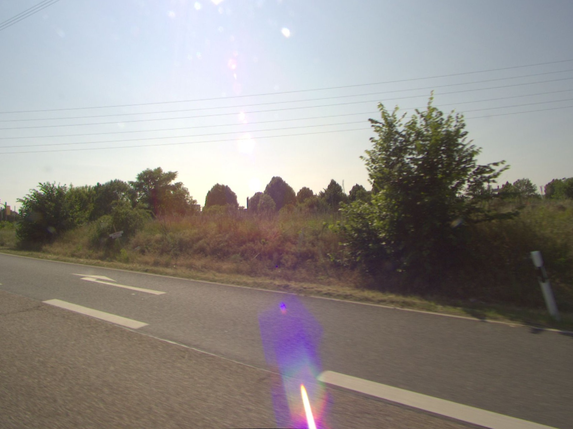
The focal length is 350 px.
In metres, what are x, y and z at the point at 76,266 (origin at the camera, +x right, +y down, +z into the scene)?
(-7.23, 1.74, 11.65)

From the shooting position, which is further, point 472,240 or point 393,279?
point 393,279

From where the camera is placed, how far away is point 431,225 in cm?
847

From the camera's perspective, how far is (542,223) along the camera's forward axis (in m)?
9.55

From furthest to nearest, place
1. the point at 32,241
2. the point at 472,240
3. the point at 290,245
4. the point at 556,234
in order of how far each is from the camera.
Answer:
the point at 32,241, the point at 290,245, the point at 556,234, the point at 472,240

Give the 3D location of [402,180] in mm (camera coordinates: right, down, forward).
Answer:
(3105, -885, 9693)

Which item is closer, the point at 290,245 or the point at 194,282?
the point at 194,282

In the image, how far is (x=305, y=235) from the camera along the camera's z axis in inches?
494

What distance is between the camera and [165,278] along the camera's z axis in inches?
371

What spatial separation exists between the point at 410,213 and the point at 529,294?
2883 mm

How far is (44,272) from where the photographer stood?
10.3 m

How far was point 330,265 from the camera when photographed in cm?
1043

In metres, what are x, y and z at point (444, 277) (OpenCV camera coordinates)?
(3.64, 1.42, 8.36)

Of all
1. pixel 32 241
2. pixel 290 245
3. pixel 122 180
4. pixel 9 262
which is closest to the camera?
pixel 290 245

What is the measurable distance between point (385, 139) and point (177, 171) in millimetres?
56637

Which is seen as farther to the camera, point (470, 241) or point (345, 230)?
point (345, 230)

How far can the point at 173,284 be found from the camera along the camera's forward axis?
28.0ft

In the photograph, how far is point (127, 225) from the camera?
18.4 m

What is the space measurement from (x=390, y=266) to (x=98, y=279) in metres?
7.93

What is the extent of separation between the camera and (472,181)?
984cm

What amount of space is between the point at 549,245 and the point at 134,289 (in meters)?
9.63

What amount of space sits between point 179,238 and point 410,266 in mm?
10209

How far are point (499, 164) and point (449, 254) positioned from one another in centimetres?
258
